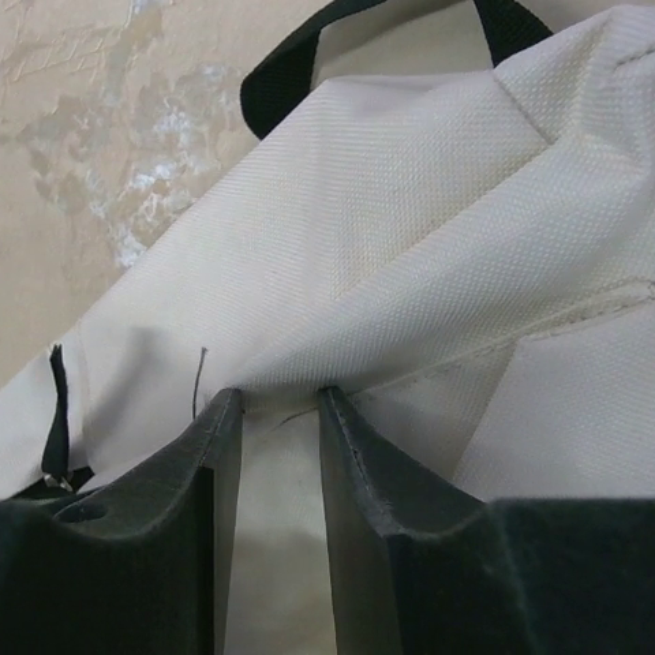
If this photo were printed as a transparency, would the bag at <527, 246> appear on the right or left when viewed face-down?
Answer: left
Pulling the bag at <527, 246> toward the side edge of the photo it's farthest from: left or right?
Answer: left
